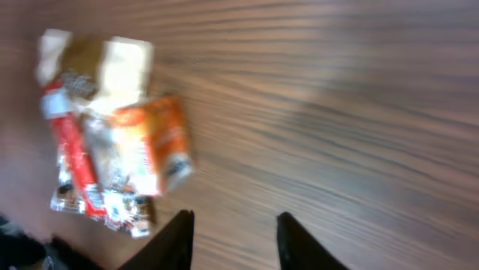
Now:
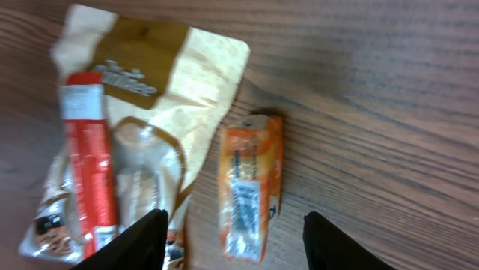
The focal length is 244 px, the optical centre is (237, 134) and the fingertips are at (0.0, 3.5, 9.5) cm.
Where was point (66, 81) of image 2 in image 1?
[48, 87]
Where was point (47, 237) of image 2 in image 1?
[66, 196]
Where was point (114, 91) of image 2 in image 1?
[74, 91]
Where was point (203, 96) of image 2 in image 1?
[127, 87]
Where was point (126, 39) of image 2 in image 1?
[77, 51]
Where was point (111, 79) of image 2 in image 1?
[71, 83]
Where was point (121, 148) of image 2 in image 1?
[89, 132]
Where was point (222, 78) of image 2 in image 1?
[138, 71]
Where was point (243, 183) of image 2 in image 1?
[138, 145]
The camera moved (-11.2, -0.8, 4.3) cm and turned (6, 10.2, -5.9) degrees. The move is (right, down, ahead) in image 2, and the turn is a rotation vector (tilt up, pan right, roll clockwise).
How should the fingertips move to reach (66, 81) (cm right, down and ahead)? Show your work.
Match in image 1: (48, 87)
Lens distortion: small
Corrected for the turn = (48, 87) rotated by (-6, -10.2, 5.9) degrees = (-22, 83)
Shift in x = -22 − 66 = -88 px
Pixels from centre = -22 − 237 = -259 px
Depth = (focal length × move right − pixels from centre × move ahead) ÷ shift = (244 × (-11.2) − (-259) × 4.3) ÷ (-88) = (-2732.8 − (-1113.7)) ÷ (-88) = -1619.1 ÷ (-88) = 18.4 cm
Right of the camera = (x − centre x) × depth ÷ focal length = (66 − 237) × 18.4 ÷ 244 = -12.9 cm
Down from the camera = (y − centre y) × depth ÷ focal length = (81 − 134) × 18.4 ÷ 244 = -4.0 cm
Offset = (right, down, depth) − fingertips = (-12.9, -4.0, 18.4) − (0.0, 3.5, 9.5) = (-12.9, -7.5, 8.9) cm
Between the fingers? no
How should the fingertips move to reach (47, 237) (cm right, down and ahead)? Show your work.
Match in image 1: (66, 196)
Lens distortion: small
Corrected for the turn = (66, 196) rotated by (-6, -10.2, 5.9) degrees = (-25, 213)
Shift in x = -25 − 47 = -72 px
Pixels from centre = -25 − 237 = -262 px
Depth = (focal length × move right − pixels from centre × move ahead) ÷ shift = (244 × (-11.2) − (-262) × 4.3) ÷ (-72) = (-2732.8 − (-1126.6)) ÷ (-72) = -1606.2 ÷ (-72) = 22.3 cm
Right of the camera ≈ -17.6 cm
Down from the camera ≈ 9.5 cm
Offset = (right, down, depth) − fingertips = (-17.6, 9.5, 22.3) − (0.0, 3.5, 9.5) = (-17.6, 6.0, 12.8) cm
Between the fingers? no
